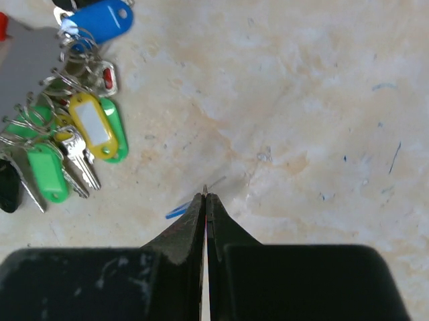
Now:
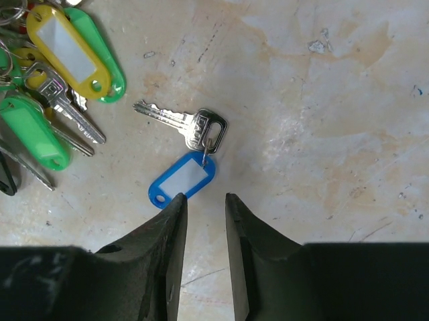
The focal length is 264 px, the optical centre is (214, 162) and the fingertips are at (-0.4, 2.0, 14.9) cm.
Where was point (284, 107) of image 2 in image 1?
[236, 191]
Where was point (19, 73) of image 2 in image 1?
[55, 128]
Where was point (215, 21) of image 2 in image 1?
[199, 127]
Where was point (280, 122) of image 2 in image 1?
[231, 200]
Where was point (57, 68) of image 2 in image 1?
[81, 132]
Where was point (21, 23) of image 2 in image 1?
[64, 98]
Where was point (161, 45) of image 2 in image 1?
[160, 133]
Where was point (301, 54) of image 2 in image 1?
[252, 159]
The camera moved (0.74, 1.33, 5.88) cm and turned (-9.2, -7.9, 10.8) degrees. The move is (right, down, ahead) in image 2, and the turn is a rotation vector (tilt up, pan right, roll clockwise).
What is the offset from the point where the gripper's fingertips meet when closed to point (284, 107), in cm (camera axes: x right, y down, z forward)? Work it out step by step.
Same point in image 1: (236, 191)
Lens distortion: small
With the camera's turn undone = (236, 191) rotated by (9.2, 7.9, -10.8) degrees = (274, 141)
Parallax in y = 141 − 107 = 34 px
Pixels from centre = 141 − 162 = -21 px
Depth = (focal length × move down − pixels from centre × move ahead) ÷ parallax = (264 × 1.33 − (-21) × 5.88) ÷ 34 = (351.12 − (-123.48)) ÷ 34 = 474.6 ÷ 34 = 14.0 cm
Right of the camera = (x − centre x) × depth ÷ focal length = (284 − 214) × 14.0 ÷ 264 = 3.7 cm
Down from the camera = (y − centre y) × depth ÷ focal length = (107 − 162) × 14.0 ÷ 264 = -2.9 cm
From the fingertips = (right, down, depth) − fingertips = (3.7, -2.9, 14.0) − (-0.4, 2.0, 14.9) = (4.1, -4.9, -0.9) cm
Between the fingers? no
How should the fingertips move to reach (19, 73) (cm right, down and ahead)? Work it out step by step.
Same point in image 1: (55, 128)
Lens distortion: small
With the camera's turn undone = (55, 128) rotated by (9.2, 7.9, -10.8) degrees = (91, 114)
Parallax in x = 91 − 19 = 72 px
Pixels from centre = 91 − 214 = -123 px
Depth = (focal length × move right − pixels from centre × move ahead) ÷ parallax = (264 × 0.74 − (-123) × 5.88) ÷ 72 = (195.36 − (-723.24)) ÷ 72 = 918.6 ÷ 72 = 12.8 cm
Right of the camera ≈ -9.6 cm
Down from the camera ≈ -4.4 cm
From the fingertips = (right, down, depth) − fingertips = (-9.6, -4.4, 12.8) − (-0.4, 2.0, 14.9) = (-9.2, -6.4, -2.1) cm
Between the fingers? no
